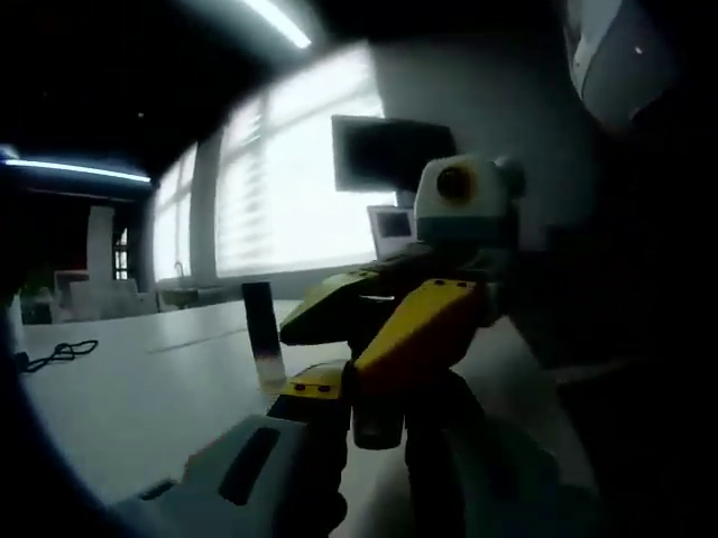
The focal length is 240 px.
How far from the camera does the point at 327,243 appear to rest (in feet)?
4.799

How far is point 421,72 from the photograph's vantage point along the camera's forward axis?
1.188 meters

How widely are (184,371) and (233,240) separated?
1855 mm

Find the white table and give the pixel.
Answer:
(135, 381)

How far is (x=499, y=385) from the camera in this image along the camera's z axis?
0.584 feet

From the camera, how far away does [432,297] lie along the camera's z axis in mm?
81

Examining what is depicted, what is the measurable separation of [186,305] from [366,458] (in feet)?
6.812

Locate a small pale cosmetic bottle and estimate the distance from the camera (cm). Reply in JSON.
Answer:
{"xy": [265, 341], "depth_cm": 24.0}

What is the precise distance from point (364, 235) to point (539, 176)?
41.11 inches

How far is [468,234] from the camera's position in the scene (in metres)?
0.151

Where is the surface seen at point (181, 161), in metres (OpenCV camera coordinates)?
(-2.674, -1.406, 2.433)

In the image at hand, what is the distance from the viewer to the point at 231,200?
1867 millimetres

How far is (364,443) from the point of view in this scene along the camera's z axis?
86mm

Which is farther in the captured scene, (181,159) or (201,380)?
(181,159)

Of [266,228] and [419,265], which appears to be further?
[266,228]

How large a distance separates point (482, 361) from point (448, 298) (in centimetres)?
22.2

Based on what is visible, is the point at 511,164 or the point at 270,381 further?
the point at 270,381

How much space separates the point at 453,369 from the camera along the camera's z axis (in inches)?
9.31

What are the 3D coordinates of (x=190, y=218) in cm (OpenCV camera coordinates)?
(-207.6, -48.9, 220.5)
